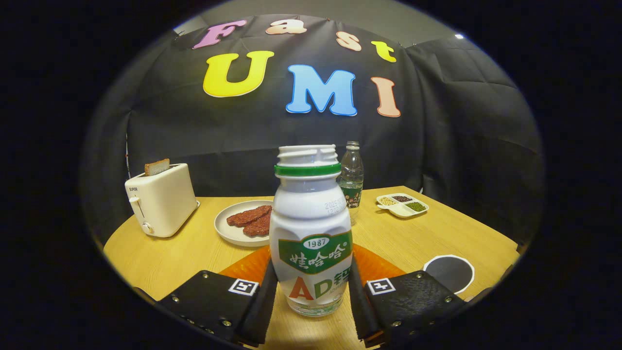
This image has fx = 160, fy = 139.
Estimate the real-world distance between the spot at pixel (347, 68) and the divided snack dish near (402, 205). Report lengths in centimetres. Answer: 76.1 centimetres
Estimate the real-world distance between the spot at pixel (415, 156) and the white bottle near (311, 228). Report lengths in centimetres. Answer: 100.0 centimetres
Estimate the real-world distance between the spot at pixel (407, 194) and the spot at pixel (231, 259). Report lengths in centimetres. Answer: 54.6 centimetres
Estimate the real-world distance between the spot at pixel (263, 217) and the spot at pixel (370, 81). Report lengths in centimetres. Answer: 86.5 centimetres
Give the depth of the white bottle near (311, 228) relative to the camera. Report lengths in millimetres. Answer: 81 millimetres
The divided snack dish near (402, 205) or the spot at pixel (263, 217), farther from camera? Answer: the divided snack dish near (402, 205)
